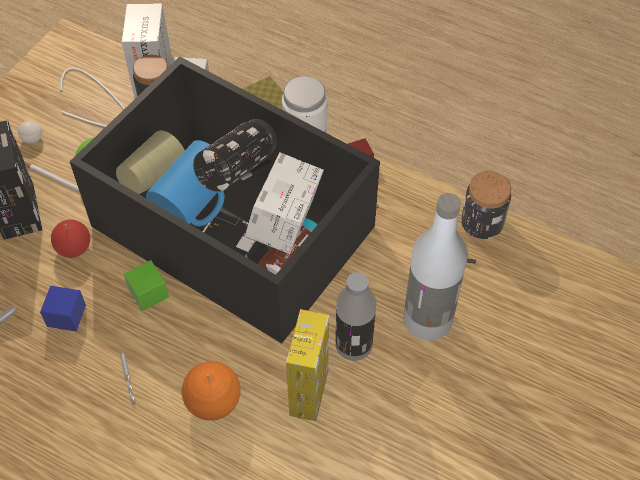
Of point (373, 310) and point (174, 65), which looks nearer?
point (373, 310)

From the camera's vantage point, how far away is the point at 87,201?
5.038 ft

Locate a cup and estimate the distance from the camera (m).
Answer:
(149, 162), 1.532 m

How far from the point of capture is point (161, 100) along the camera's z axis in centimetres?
157.8

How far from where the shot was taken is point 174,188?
58.11 inches

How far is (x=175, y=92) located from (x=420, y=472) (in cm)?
71.4

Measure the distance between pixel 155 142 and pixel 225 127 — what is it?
0.442ft

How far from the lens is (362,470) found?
1.376 meters

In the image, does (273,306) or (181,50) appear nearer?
(273,306)

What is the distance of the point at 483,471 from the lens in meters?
1.375

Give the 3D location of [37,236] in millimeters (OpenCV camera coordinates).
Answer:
(-457, -6, 1597)

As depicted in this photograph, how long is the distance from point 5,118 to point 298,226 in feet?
2.083

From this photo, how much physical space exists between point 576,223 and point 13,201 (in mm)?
1419

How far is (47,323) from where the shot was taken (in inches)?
58.77

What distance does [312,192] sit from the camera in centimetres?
146.9

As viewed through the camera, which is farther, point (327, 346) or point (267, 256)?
point (267, 256)

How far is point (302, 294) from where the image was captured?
1.455 meters

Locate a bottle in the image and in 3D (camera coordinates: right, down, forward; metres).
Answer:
[355,318], at (0.049, 0.109, 1.367)

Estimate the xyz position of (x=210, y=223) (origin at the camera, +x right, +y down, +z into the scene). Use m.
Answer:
(-0.174, -0.026, 1.569)
